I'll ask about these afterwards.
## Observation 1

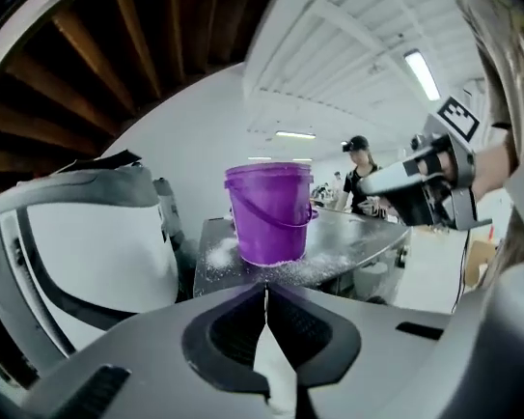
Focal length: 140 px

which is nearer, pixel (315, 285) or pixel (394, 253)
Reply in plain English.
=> Looking at pixel (315, 285) and pixel (394, 253), what sits nearer the lens is pixel (315, 285).
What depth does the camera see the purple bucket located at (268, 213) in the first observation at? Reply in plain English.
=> The purple bucket located at (268, 213) in the first observation has a depth from the camera of 216 mm.
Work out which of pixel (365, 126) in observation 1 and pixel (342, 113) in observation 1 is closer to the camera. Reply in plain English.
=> Between pixel (365, 126) in observation 1 and pixel (342, 113) in observation 1, the one closer to the camera is pixel (342, 113) in observation 1.
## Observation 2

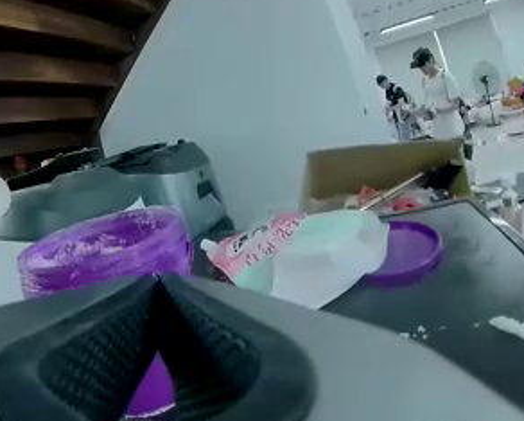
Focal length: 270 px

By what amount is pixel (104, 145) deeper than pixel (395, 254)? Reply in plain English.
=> Along the optical axis, pixel (104, 145) is offset behind pixel (395, 254) by 1263 mm.
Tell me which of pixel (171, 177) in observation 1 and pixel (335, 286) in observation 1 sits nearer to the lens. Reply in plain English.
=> Looking at pixel (171, 177) in observation 1 and pixel (335, 286) in observation 1, the camera sits closer to pixel (335, 286) in observation 1.
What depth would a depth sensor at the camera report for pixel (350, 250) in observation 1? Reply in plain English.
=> Seen from the camera, pixel (350, 250) in observation 1 lies at a depth of 262 mm.
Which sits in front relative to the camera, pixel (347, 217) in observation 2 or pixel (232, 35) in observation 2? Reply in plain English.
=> Of pixel (347, 217) in observation 2 and pixel (232, 35) in observation 2, the one in front from the camera's view is pixel (347, 217) in observation 2.
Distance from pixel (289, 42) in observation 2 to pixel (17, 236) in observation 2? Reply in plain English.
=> The vector from pixel (17, 236) in observation 2 to pixel (289, 42) in observation 2 has a length of 1425 mm.
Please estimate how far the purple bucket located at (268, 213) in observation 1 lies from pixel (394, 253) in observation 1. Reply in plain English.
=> The 3D distance between the purple bucket located at (268, 213) in observation 1 and pixel (394, 253) in observation 1 comes to 320 mm.
